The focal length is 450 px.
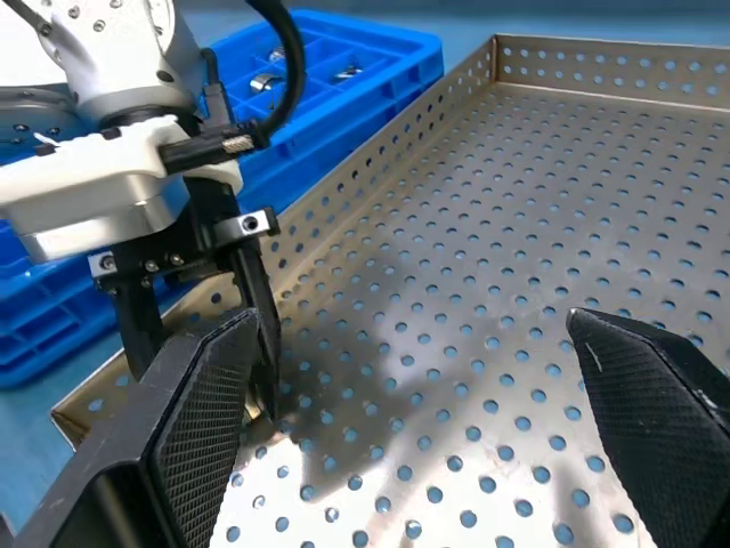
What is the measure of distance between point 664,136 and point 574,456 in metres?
0.227

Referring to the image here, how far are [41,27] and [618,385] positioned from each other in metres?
0.218

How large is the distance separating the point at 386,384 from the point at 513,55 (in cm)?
31.0

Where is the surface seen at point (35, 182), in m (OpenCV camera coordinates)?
(-0.083, -0.024, 0.113)

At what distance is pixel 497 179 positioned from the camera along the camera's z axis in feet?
0.954

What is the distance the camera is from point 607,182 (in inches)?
10.50

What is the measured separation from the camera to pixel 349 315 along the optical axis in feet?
0.781

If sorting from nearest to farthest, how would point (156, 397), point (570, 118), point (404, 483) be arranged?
point (156, 397)
point (404, 483)
point (570, 118)

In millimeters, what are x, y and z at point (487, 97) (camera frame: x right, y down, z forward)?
(106, -146, 367)

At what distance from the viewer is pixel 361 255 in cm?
26.9

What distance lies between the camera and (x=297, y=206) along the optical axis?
0.854 feet

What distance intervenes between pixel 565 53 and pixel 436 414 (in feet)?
1.014

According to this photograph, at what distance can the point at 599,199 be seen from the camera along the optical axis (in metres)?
0.258

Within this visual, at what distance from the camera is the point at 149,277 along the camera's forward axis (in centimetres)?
18.6

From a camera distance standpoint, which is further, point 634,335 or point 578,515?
point 578,515

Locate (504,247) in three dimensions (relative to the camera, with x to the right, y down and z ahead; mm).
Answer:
(81, -15, 248)

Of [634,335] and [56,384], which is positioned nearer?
[634,335]

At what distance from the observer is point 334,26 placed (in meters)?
0.425

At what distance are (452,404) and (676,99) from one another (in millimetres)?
276

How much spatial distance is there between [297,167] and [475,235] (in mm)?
127

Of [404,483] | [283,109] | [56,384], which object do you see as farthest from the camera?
[56,384]

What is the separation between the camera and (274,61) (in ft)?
1.465
